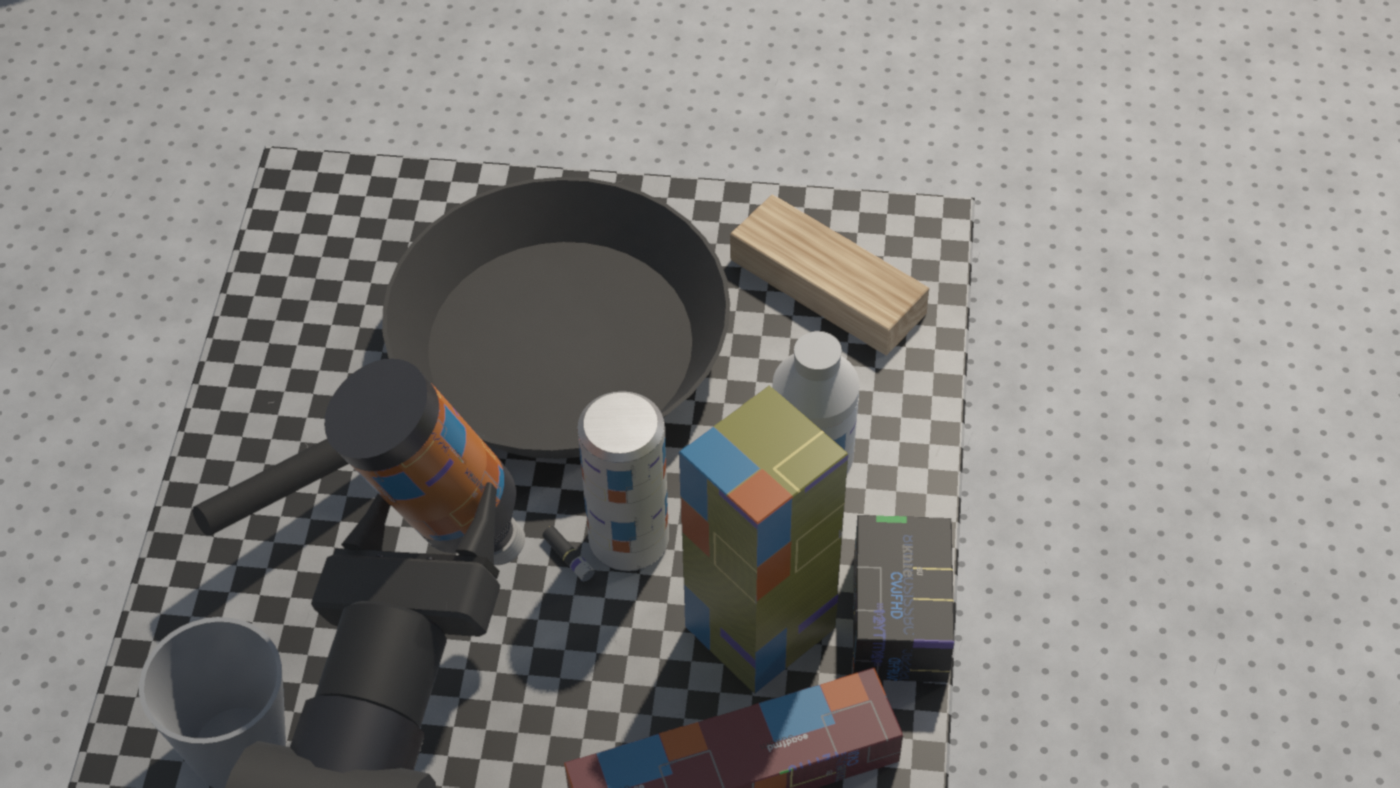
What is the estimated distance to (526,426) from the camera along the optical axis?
1.483 m

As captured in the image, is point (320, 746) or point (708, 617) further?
point (708, 617)

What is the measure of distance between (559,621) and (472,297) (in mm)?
275

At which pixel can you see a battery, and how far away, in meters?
(568,553), 1.414 meters

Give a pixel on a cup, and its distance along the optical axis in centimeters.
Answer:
(215, 693), 134.2 centimeters

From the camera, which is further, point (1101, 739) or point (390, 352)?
point (1101, 739)

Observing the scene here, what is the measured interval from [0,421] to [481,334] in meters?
0.963

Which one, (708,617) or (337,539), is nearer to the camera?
(708,617)

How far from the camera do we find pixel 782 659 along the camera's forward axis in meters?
1.358

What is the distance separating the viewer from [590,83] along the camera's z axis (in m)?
2.572

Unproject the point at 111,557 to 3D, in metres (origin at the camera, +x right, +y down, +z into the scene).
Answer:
(-0.595, 0.165, 2.190)

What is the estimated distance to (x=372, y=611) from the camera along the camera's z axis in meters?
1.205

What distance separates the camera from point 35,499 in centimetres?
223.2

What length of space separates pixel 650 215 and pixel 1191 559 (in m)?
0.865

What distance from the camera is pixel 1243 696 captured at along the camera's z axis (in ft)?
6.824

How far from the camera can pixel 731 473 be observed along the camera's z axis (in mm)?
1223

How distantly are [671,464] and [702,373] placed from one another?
0.065 m

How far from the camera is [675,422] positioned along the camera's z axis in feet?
4.881

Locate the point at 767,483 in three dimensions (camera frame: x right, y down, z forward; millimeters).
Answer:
(38, 50, 1218)
